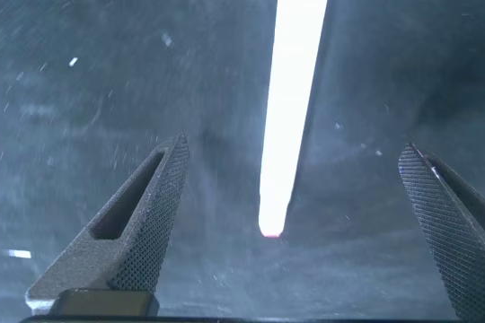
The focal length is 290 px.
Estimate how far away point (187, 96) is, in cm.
12.6
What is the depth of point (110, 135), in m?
0.14
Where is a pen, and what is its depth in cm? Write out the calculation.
Position in the image: (289, 117)
Edges: (266, 115), (310, 120)
Apparent size = √((310 - 266)² + (120 - 115)²) = 44 px
Actual size ≈ 2.0 cm
Depth = focal length × actual size / apparent size = 290 × 2.0 / 44 = 13.2 cm
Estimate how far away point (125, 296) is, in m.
0.06
